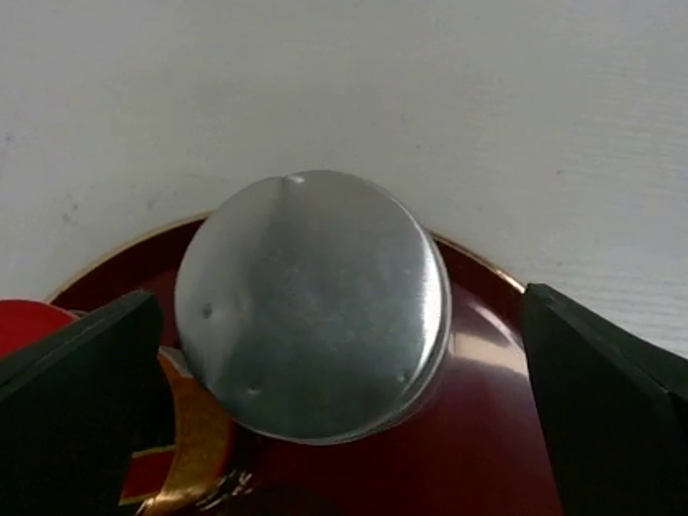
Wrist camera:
**Question:** Estimate the distance from the camera to the spot at (133, 420).
**Answer:** 13.5 cm

**Question:** What is the depth value of the spot at (357, 444)?
**Answer:** 27.1 cm

**Question:** How far does the spot at (647, 43) lie from the point of view of this shot?
**Answer:** 29.3 cm

**Question:** Is the spot at (7, 197) in front of the spot at (130, 256), as seen from the camera?
**Answer:** no

**Question:** Estimate depth: the spot at (120, 454).
**Answer:** 12.8 cm

